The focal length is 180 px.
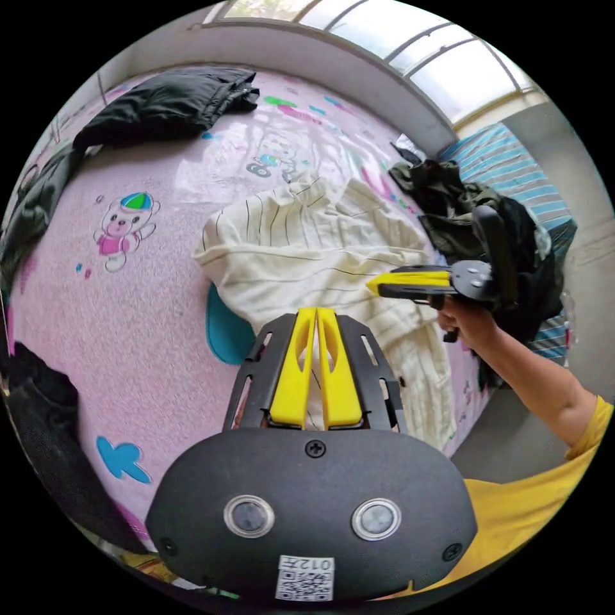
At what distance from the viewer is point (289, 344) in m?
0.093

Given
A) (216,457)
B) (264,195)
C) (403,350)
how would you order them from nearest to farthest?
(216,457) → (264,195) → (403,350)

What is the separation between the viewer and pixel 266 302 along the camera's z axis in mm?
187

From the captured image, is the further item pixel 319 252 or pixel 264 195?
pixel 319 252

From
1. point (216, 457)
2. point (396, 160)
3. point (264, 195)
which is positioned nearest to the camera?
point (216, 457)

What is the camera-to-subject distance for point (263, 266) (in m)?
0.189

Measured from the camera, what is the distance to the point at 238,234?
0.571ft

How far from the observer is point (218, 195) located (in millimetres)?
221

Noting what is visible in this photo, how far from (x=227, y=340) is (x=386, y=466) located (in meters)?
0.202

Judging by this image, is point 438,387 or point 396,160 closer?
point 438,387

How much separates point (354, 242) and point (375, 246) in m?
0.051

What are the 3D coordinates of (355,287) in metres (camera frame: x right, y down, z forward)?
(0.071, -0.040, 0.275)

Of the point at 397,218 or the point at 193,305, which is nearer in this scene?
the point at 193,305

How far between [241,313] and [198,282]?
8.1 centimetres

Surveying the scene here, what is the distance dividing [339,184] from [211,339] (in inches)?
15.93

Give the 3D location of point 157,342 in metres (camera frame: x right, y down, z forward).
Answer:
(-0.176, 0.033, 0.161)

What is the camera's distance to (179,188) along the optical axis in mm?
192

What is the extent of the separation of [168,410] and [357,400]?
8.52 inches

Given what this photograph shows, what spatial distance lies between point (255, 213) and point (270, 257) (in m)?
0.061

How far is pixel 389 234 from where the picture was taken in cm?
34.0

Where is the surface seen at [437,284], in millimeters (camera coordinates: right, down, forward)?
(136, -30, 163)

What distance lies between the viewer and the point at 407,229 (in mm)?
334

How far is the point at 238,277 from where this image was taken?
17.0 cm
